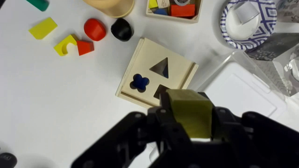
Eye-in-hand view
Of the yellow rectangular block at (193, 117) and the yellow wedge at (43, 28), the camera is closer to the yellow rectangular block.
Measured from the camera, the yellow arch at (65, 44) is 46.1 centimeters away.
